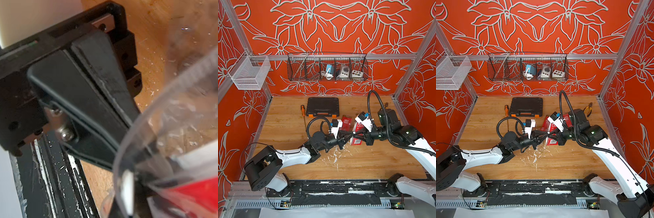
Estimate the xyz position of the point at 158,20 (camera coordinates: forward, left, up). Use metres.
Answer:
(0.424, -0.102, 0.171)

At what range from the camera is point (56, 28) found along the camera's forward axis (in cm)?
13.1

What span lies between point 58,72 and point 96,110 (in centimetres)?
2.9

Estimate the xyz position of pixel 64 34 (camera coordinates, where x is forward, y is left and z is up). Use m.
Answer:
(0.132, 0.027, 0.043)

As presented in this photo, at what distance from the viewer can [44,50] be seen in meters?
0.127

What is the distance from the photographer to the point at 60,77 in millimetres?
119

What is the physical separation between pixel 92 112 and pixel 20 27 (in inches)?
2.51

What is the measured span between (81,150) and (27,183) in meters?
0.348

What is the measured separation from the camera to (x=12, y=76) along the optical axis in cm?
12.1

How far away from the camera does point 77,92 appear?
0.378 ft

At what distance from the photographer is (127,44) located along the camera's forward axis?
0.150 meters

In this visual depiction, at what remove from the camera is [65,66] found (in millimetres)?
121

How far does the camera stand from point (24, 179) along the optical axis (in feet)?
1.515

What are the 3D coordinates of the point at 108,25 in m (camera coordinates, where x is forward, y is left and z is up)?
(0.146, 0.000, 0.054)

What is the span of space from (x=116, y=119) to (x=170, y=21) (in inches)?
14.18

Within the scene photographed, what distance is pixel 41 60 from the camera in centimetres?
12.3

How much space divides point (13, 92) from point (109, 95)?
2.13 inches
